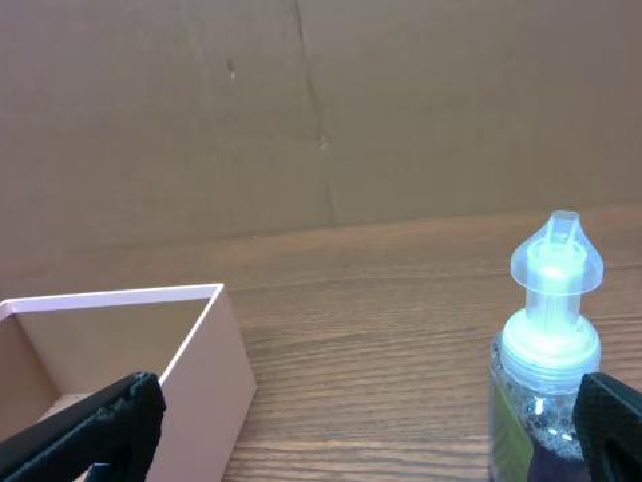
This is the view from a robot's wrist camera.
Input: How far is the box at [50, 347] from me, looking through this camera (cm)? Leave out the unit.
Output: 36.5
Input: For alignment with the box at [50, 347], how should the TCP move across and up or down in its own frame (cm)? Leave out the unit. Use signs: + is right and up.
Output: -26.7, -16.4
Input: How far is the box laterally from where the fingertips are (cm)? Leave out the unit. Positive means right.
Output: -26.7
